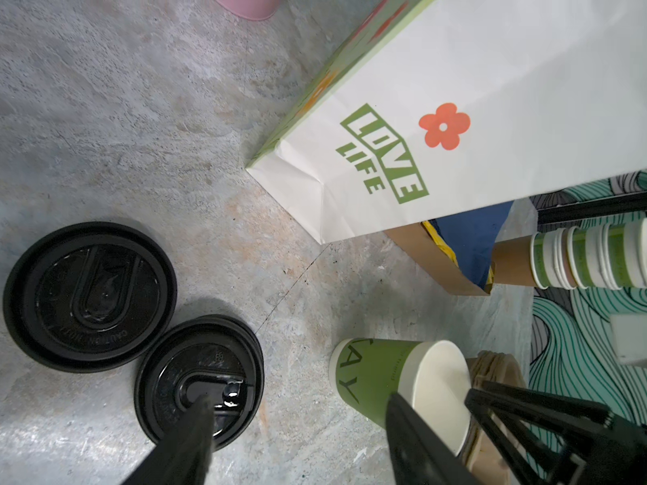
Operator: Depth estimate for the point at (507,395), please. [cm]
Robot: That's 24.3 cm.
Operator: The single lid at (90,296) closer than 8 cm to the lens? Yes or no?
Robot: no
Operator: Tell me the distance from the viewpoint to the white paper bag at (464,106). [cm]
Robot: Looks like 14.9 cm.
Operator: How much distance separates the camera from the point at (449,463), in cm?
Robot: Its depth is about 6.6 cm.
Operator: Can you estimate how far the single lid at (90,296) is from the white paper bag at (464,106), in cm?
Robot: Around 23.2 cm, point to point.
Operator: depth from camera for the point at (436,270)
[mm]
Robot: Looks like 407 mm.
